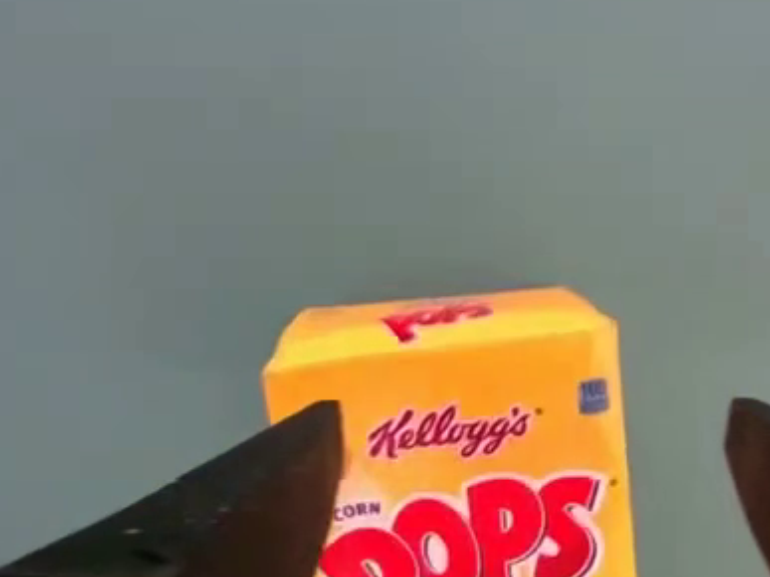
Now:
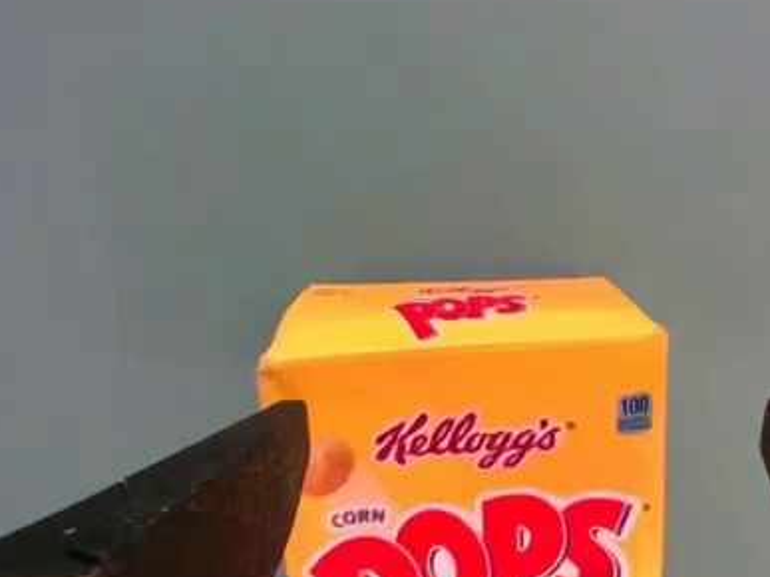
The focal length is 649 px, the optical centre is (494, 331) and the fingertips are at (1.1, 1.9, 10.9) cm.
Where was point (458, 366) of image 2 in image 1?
[437, 365]
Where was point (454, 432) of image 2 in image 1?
[437, 425]
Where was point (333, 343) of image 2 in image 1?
[327, 351]
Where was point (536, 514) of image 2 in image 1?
[515, 496]
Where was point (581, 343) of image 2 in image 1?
[541, 337]
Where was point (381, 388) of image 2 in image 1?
[370, 389]
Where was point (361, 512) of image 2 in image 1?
[358, 505]
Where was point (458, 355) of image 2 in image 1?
[436, 355]
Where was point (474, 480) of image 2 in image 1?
[458, 468]
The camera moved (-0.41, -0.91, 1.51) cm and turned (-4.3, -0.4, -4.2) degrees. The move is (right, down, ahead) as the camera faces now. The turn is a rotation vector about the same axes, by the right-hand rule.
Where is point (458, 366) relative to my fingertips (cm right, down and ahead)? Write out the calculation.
In image 1: (437, 365)
Lens distortion: small
Without the rotation = (437, 365) rotated by (4.3, 0.4, 4.2) degrees = (441, 312)
Shift in y = 312 - 366 = -54 px
Pixels from centre = 312 - 331 = -19 px
Depth = (focal length * move down - pixels from centre * move ahead) / shift = (649 * (-0.91) - (-19) * 1.51) / (-54) = (-590.59 - (-28.69)) / (-54) = -561.9 / (-54) = 10.4 cm
Right of the camera = (x - centre x) * depth / focal length = (458 - 494) * 10.4 / 649 = -0.6 cm
Down from the camera = (y - centre y) * depth / focal length = (366 - 331) * 10.4 / 649 = 0.6 cm
From the fingertips = (right, down, depth) - fingertips = (-0.6, 0.6, 10.4) - (1.1, 1.9, 10.9) = (-1.7, -1.3, -0.5) cm
Between the fingers? maybe
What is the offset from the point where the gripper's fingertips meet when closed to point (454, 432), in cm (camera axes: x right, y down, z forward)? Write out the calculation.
In image 1: (437, 425)
Lens distortion: small
Without the rotation = (437, 425) rotated by (4.3, 0.4, 4.2) degrees = (437, 372)
Shift in y = 372 - 432 = -60 px
Pixels from centre = 372 - 331 = 41 px
Depth = (focal length * move down - pixels from centre * move ahead) / shift = (649 * (-0.91) - 41 * 1.51) / (-60) = (-590.59 - 61.91) / (-60) = -652.5 / (-60) = 10.9 cm
Right of the camera = (x - centre x) * depth / focal length = (454 - 494) * 10.9 / 649 = -0.7 cm
Down from the camera = (y - centre y) * depth / focal length = (432 - 331) * 10.9 / 649 = 1.7 cm
From the fingertips = (right, down, depth) - fingertips = (-0.7, 1.7, 10.9) - (1.1, 1.9, 10.9) = (-1.8, -0.2, 0.0) cm
Between the fingers? yes
